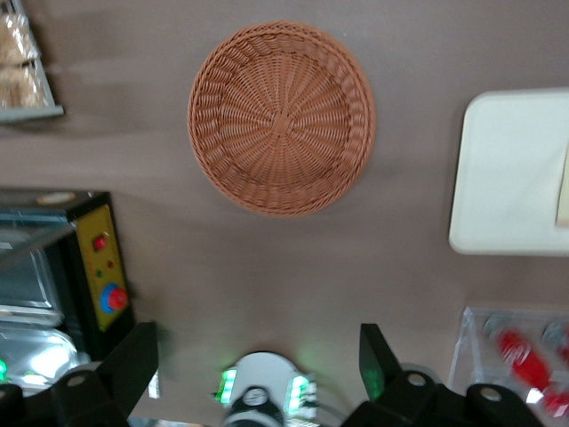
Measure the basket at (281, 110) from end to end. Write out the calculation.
Actual span ≈ 29.0 cm
Edge pixels: (281, 21), (281, 215)
Apparent span = 215 - 21 = 194 px
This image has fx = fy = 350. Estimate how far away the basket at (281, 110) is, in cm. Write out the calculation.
Depth = focal length * actual span / apparent span = 350 * 29.0 / 194 = 52.3 cm
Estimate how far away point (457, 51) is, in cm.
51.1
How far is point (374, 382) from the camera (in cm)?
12.1
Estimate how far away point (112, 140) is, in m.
0.636
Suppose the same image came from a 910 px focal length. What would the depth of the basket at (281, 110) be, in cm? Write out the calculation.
Depth = focal length * actual span / apparent span = 910 * 29.0 / 194 = 136.0 cm
